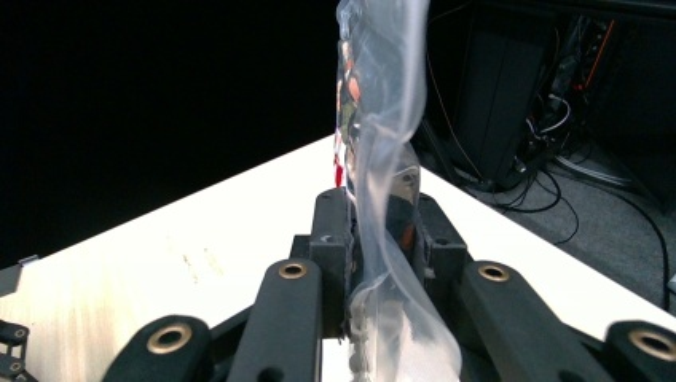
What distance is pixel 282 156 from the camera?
1.807 ft

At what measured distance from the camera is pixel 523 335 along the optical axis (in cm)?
5.4

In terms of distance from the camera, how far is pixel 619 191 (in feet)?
4.653

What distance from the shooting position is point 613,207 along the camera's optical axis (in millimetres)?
1351

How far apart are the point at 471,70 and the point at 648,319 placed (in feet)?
3.562

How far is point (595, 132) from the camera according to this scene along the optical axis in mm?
1508

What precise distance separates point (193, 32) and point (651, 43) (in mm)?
1476

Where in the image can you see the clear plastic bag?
(381, 159)

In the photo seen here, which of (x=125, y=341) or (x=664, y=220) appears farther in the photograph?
(x=664, y=220)

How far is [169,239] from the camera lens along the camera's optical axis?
0.430 meters

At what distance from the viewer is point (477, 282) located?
0.067 m

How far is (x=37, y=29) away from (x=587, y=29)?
5.433 feet

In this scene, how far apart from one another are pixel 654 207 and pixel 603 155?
0.977 feet

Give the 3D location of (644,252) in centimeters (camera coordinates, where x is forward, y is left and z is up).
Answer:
(118.4, -105.8, -21.2)

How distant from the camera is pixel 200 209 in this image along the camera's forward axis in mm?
469

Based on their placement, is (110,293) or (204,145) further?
(204,145)

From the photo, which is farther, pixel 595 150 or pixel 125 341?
pixel 595 150

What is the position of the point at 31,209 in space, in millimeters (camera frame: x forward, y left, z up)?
(605, 539, -33)
